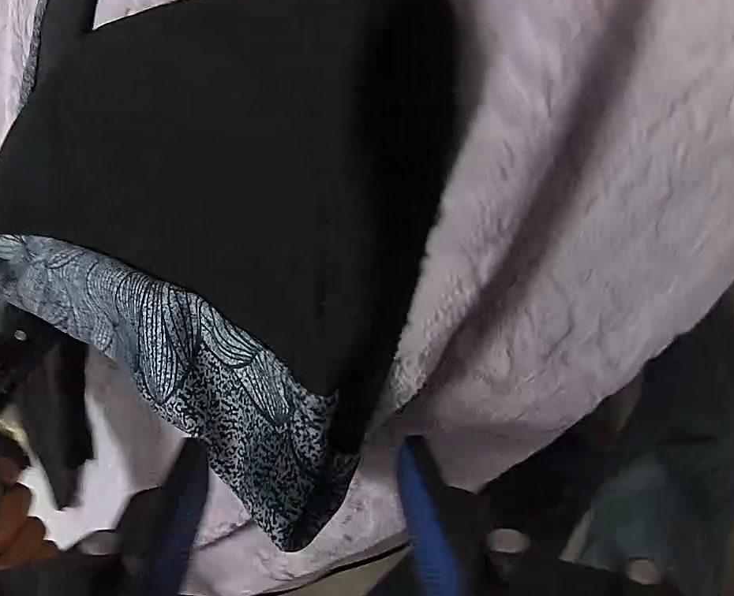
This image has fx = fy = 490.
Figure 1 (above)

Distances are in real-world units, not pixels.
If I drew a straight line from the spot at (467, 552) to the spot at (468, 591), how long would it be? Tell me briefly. About 0.9 cm.
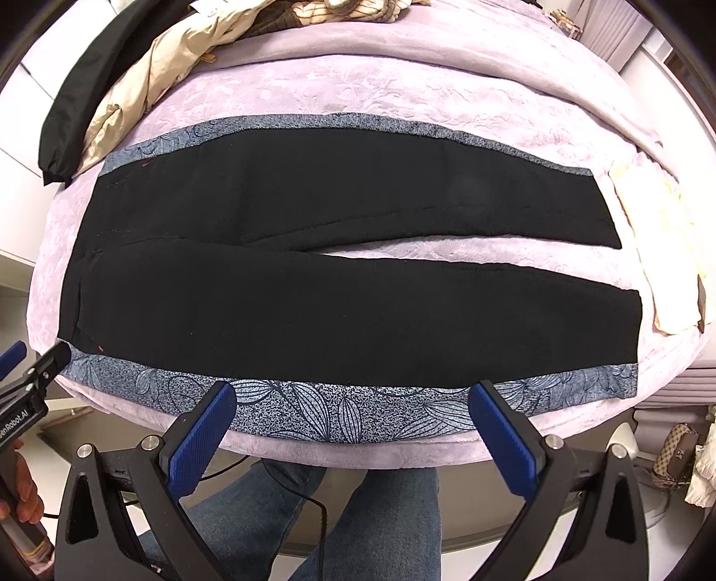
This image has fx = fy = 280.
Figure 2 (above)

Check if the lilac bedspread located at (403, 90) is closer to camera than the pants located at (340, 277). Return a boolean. false
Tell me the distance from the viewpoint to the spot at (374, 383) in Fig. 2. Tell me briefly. Maybe 19.8 cm.
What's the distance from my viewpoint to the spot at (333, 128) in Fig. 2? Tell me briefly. Estimated at 26.4 cm.
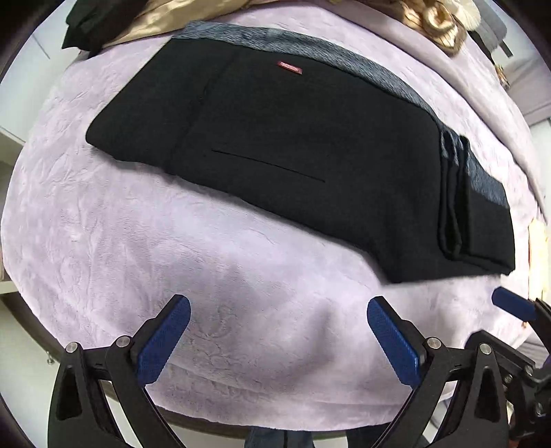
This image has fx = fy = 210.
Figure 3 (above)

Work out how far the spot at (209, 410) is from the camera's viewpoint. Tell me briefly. Close to 11.1 cm.
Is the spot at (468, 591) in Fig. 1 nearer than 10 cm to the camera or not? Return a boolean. true
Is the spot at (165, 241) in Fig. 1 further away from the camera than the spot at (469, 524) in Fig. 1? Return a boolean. true
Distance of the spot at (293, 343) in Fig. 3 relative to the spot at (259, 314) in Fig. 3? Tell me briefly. Roughly 3.0 cm in a straight line.
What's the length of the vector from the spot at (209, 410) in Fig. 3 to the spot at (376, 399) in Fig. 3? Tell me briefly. Around 14.3 cm, point to point.
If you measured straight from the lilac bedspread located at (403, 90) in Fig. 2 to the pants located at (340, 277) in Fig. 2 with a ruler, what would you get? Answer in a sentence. It comes to 28.0 cm.
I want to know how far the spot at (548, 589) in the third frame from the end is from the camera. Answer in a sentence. Its depth is about 6.5 cm.
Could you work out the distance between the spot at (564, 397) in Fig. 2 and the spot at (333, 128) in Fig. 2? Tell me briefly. Somewhere around 37.9 cm.
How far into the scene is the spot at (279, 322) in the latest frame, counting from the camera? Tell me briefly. About 12.8 cm.
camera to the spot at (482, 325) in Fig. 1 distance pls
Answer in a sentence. Its depth is about 14.3 cm.
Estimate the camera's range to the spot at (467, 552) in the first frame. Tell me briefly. Close to 7.8 cm.
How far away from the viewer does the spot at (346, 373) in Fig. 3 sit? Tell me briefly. Approximately 13.1 cm.
